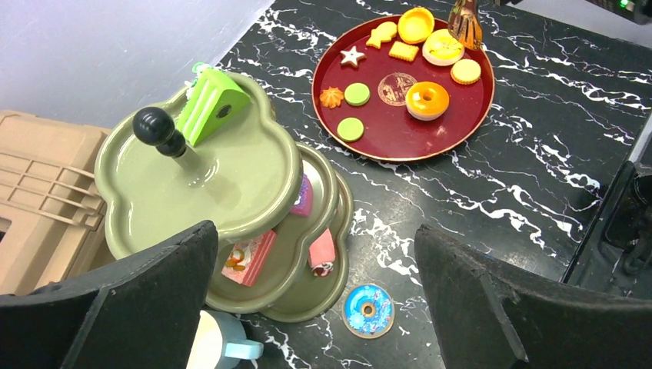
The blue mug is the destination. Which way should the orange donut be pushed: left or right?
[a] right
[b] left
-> b
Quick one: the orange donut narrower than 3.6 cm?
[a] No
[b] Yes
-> a
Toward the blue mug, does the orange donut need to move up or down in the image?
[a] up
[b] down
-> b
